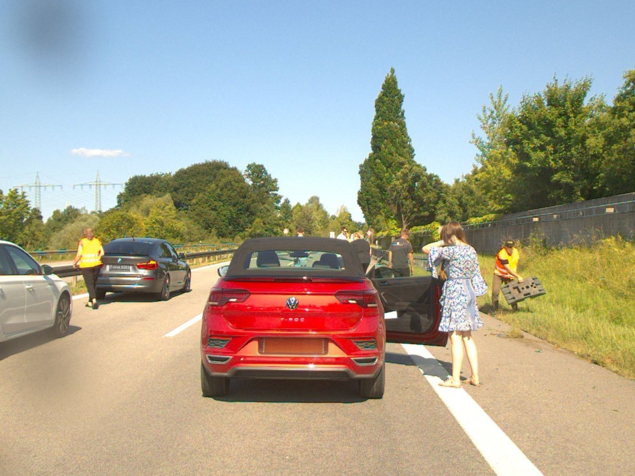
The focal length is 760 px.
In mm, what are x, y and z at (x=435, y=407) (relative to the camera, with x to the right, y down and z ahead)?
(1086, 1486, 7017)

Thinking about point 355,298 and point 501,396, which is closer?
point 355,298

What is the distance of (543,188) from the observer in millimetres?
31820

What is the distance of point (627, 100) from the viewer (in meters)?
21.7

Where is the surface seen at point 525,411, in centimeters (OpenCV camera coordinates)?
(185, 148, 678)

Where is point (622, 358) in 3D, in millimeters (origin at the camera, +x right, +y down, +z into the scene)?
(3919, 1469, 9754)

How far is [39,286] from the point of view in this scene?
34.8 feet

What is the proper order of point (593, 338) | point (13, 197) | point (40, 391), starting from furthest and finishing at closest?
point (13, 197), point (593, 338), point (40, 391)

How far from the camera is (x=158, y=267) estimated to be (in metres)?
18.1

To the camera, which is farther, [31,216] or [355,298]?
[31,216]

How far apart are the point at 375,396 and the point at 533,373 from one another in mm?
2611

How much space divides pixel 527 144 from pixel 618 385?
22726 mm

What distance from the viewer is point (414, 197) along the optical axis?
181 feet

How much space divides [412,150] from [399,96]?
14.9ft

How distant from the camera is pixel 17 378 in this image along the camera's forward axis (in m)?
8.36

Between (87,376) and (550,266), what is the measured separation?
1856 centimetres

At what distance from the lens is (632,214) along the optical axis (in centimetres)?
2110

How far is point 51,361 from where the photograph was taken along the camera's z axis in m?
9.62

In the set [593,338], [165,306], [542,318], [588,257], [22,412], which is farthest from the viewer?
[588,257]

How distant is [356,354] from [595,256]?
15.9 meters

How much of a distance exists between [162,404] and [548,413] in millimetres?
3506

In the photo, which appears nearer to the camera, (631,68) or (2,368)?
(2,368)

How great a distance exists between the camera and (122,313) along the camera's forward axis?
1545 centimetres
